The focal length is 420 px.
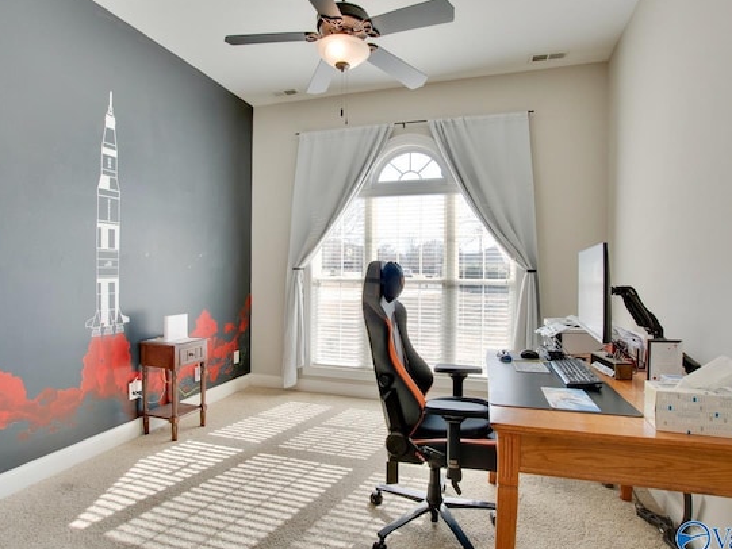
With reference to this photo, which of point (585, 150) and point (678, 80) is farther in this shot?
point (585, 150)

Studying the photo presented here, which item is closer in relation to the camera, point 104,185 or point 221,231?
point 104,185

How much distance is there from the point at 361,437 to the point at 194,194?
247cm

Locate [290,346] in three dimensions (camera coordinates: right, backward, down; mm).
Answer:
(-747, -4154, 718)

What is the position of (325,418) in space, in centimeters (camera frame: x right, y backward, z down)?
(-34, -348, 120)

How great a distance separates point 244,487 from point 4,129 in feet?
7.73

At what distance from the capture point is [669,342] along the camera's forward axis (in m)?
1.67

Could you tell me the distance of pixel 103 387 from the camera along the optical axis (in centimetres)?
286

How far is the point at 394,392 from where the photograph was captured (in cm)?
177

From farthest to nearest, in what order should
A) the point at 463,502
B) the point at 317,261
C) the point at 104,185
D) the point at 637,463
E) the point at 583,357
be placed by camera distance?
the point at 317,261, the point at 104,185, the point at 583,357, the point at 463,502, the point at 637,463

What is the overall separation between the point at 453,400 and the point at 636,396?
72cm

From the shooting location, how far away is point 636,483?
123 centimetres

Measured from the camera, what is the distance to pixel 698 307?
1.82 meters

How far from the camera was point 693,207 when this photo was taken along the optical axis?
188 centimetres

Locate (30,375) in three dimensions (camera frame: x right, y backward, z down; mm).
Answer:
(-1913, -2424, 576)

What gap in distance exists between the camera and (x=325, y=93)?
4.15m

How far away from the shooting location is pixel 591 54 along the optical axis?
330 centimetres

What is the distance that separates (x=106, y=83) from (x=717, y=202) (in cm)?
354

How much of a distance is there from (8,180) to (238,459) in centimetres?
209

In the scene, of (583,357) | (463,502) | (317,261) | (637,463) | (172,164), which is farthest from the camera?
(317,261)

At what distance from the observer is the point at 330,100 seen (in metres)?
4.19

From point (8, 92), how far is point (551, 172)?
12.2 ft
